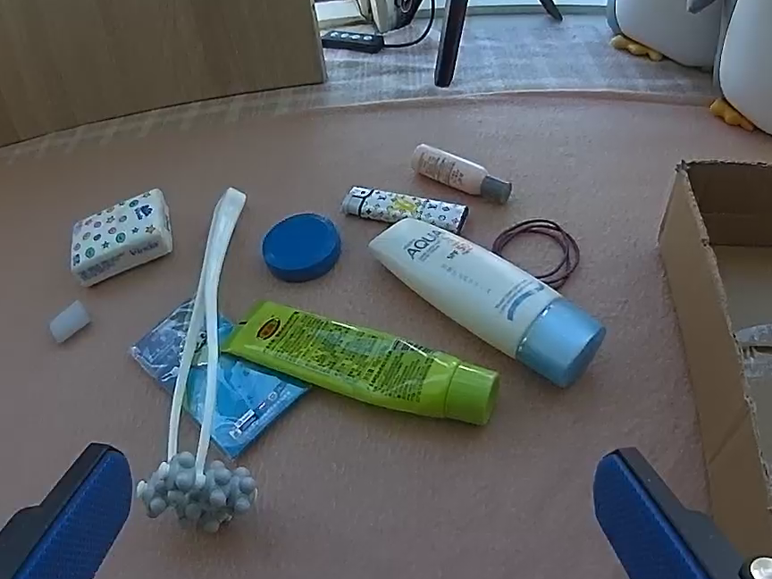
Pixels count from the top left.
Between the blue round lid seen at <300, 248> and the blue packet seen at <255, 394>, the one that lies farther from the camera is the blue round lid.
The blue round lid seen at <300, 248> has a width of 4.9cm.
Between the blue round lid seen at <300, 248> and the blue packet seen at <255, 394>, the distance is 10.0cm.
